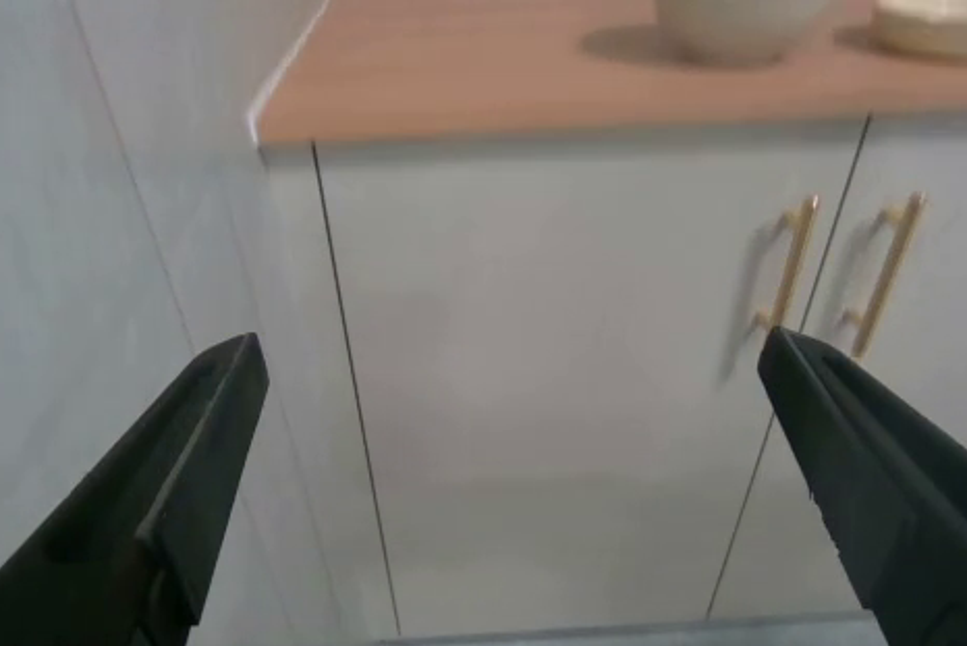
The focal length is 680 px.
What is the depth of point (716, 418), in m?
0.65
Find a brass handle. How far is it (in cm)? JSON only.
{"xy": [899, 217], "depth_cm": 51.6}
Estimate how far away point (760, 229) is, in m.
0.52
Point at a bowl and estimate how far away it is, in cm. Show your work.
Position in the image: (733, 32)
Endpoints: (665, 32), (804, 32)
Apparent span = 804 - 665 = 139 px
Physical span: about 9.4 cm
Distance from the camera = focal length * physical span / apparent span = 680 * 9.4 / 139 = 46.0 cm
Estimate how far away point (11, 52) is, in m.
0.20
